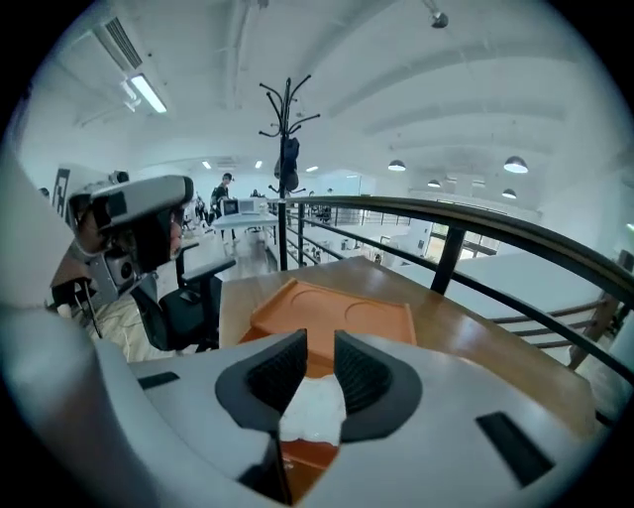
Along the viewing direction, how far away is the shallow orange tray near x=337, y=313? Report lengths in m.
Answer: Around 0.219 metres
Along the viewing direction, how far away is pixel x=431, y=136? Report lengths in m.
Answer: Around 3.568 metres
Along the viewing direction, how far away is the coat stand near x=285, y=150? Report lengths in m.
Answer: Around 0.723 metres
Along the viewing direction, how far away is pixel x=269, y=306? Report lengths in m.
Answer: Around 0.214 metres
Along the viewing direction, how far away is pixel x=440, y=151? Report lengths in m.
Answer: Around 4.147 metres
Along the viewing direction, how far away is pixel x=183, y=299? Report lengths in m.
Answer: Around 0.616 metres
